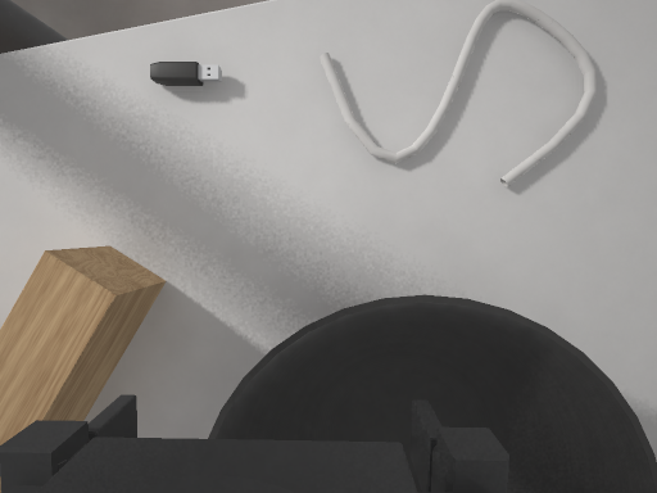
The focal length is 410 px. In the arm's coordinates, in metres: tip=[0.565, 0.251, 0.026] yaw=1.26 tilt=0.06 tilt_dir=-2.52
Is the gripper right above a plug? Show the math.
Plug: pixel (184, 73)
Going straight down, the gripper lands at: (295, 368)
Error right in the image: about -0.069 m
Error up in the image: about 0.163 m
Image right, in the arm's axes = (cos(yaw), sin(yaw)) = (cos(1.26), sin(1.26)) = (0.306, 0.952)
Image up, in the arm's axes = (-sin(yaw), cos(yaw)) = (-0.952, 0.306)
Move = error right * image right + error up * image up = -0.069 * (0.306, 0.952) + 0.163 * (-0.952, 0.306) = (-0.176, -0.016) m
Goal = tip + move = (0.565, 0.251) + (-0.176, -0.016) = (0.389, 0.235) m
Distance to move = sqrt((-0.176)^2 + (-0.016)^2) = 0.177 m
Lined up (within 0.02 m)? 0.177 >= 0.02, so no
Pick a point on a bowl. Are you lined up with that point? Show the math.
Bowl: pixel (463, 384)
Going straight down, the gripper lands at: (295, 368)
Error right in the image: about 0.096 m
Error up in the image: about -0.015 m
Image right, in the arm's axes = (cos(yaw), sin(yaw)) = (cos(1.26), sin(1.26)) = (0.306, 0.952)
Image up, in the arm's axes = (-sin(yaw), cos(yaw)) = (-0.952, 0.306)
Move = error right * image right + error up * image up = 0.096 * (0.306, 0.952) + (-0.015) * (-0.952, 0.306) = (0.044, 0.087) m
Goal = tip + move = (0.565, 0.251) + (0.044, 0.087) = (0.609, 0.338) m
Distance to move = sqrt(0.044^2 + 0.087^2) = 0.097 m
Lined up (within 0.02 m)? 0.097 >= 0.02, so no
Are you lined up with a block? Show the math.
Block: pixel (69, 334)
Going straight down, the gripper lands at: (295, 368)
Error right in the image: about -0.109 m
Error up in the image: about 0.022 m
Image right, in the arm's axes = (cos(yaw), sin(yaw)) = (cos(1.26), sin(1.26)) = (0.306, 0.952)
Image up, in the arm's axes = (-sin(yaw), cos(yaw)) = (-0.952, 0.306)
Move = error right * image right + error up * image up = -0.109 * (0.306, 0.952) + 0.022 * (-0.952, 0.306) = (-0.054, -0.097) m
Goal = tip + move = (0.565, 0.251) + (-0.054, -0.097) = (0.511, 0.154) m
Distance to move = sqrt((-0.054)^2 + (-0.097)^2) = 0.111 m
Lined up (within 0.02 m)? 0.111 >= 0.02, so no
